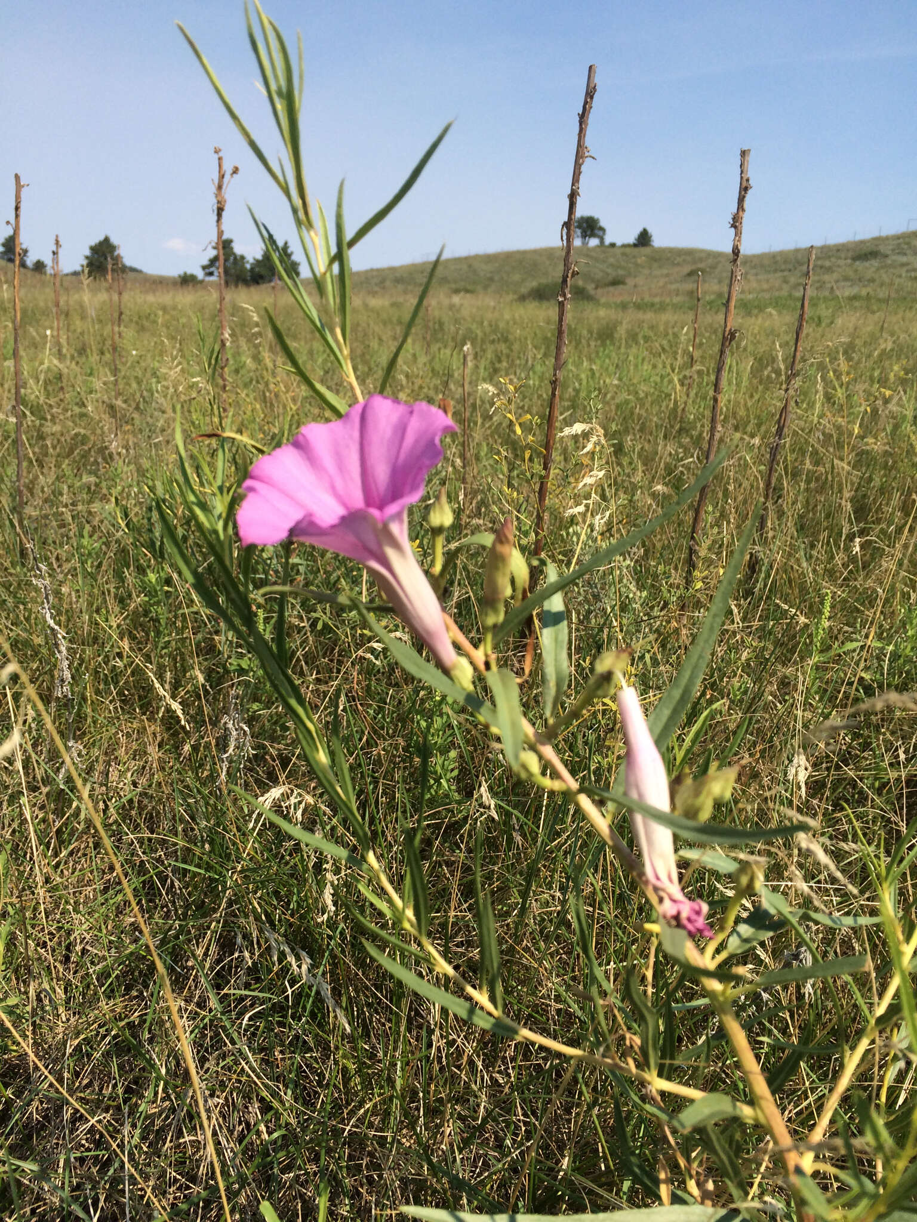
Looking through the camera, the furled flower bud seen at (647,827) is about 10 inches away.
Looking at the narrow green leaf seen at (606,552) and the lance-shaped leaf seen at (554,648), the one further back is the lance-shaped leaf.
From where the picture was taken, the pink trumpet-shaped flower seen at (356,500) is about 10 inches away.
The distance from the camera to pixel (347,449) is 10 inches.
